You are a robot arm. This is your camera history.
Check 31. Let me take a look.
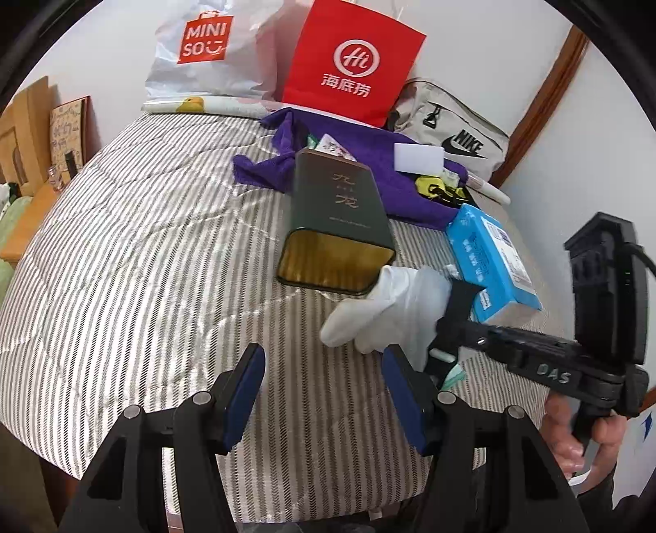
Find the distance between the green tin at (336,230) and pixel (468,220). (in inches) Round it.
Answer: The actual distance between the green tin at (336,230) and pixel (468,220) is close to 9 in.
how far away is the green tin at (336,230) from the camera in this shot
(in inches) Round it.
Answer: The camera is separated from the green tin at (336,230) by 6 in.
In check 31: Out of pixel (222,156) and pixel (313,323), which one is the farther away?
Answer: Of the two, pixel (222,156) and pixel (313,323), the farther is pixel (222,156).
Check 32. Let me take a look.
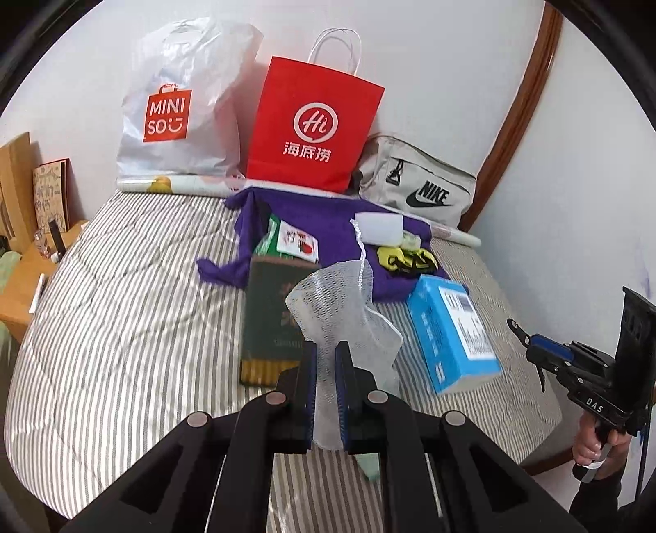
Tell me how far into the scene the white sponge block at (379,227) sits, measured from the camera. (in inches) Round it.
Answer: The estimated depth of the white sponge block at (379,227) from the camera is 16 in.
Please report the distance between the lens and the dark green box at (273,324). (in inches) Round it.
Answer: From where the picture was taken, the dark green box at (273,324) is about 8 in away.
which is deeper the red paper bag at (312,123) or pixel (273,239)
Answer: Ranking the red paper bag at (312,123) and pixel (273,239) by depth, the farther comes out as the red paper bag at (312,123).
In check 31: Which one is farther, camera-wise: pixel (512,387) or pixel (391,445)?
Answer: Between pixel (512,387) and pixel (391,445), the more distant from the lens is pixel (512,387).
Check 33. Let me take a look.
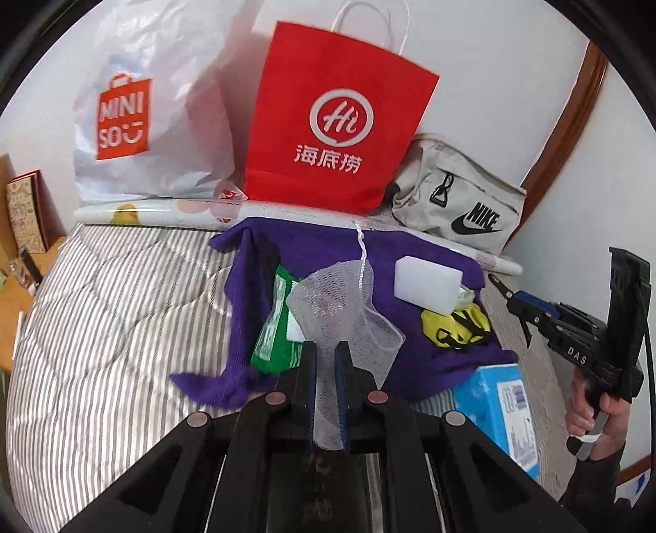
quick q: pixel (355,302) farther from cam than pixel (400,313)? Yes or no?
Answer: No
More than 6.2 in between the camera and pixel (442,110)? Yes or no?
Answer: Yes
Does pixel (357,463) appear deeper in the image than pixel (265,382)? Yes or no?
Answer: No
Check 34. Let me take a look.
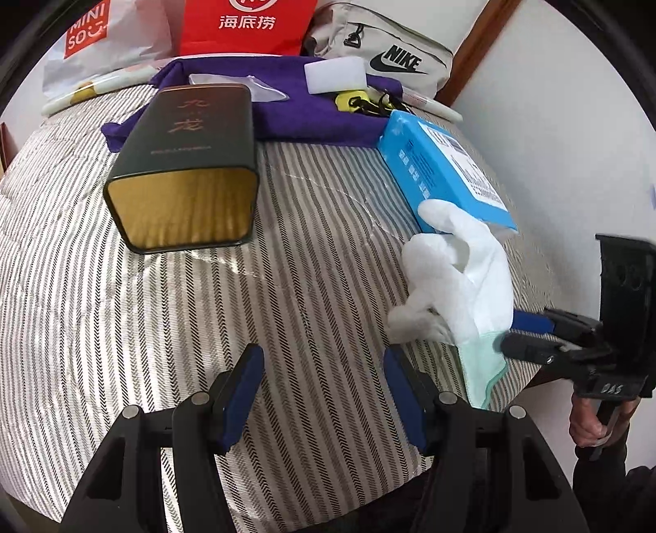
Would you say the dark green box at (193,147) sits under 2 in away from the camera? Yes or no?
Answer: No
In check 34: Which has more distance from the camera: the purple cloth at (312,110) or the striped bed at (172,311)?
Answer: Of the striped bed at (172,311) and the purple cloth at (312,110), the one farther from the camera is the purple cloth.
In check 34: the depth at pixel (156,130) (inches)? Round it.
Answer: Measured from the camera, pixel (156,130) is 4 in away.
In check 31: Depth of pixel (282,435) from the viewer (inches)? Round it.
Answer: Seen from the camera, pixel (282,435) lies at a depth of 5 in.
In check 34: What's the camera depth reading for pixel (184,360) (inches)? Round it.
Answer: The depth of pixel (184,360) is 4 in.
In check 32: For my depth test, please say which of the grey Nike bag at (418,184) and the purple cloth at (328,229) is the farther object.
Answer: Between the purple cloth at (328,229) and the grey Nike bag at (418,184), the one that lies farther from the camera is the grey Nike bag.
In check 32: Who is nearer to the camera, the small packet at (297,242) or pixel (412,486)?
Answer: Between the small packet at (297,242) and pixel (412,486), the one that comes first in depth is pixel (412,486).
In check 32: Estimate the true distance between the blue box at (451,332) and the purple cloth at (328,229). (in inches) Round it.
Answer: A string stretched from the blue box at (451,332) to the purple cloth at (328,229) would measure 11 in.
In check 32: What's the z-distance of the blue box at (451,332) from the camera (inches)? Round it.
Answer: Measured from the camera, the blue box at (451,332) is 11 in away.
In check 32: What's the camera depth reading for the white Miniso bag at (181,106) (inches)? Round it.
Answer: From the lens, the white Miniso bag at (181,106) is about 11 in away.
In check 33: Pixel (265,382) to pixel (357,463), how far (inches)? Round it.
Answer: The estimated distance from pixel (357,463) to pixel (265,382) is 4 in.
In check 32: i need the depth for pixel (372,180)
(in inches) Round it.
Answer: Relative to the camera, pixel (372,180) sits at a depth of 21 in.
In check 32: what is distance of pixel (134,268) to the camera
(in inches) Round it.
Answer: The range from the camera to pixel (134,268) is 10 in.
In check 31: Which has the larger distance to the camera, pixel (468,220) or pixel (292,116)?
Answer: Measured from the camera, the farther of pixel (468,220) and pixel (292,116) is pixel (292,116).
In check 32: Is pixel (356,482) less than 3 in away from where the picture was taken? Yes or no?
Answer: No
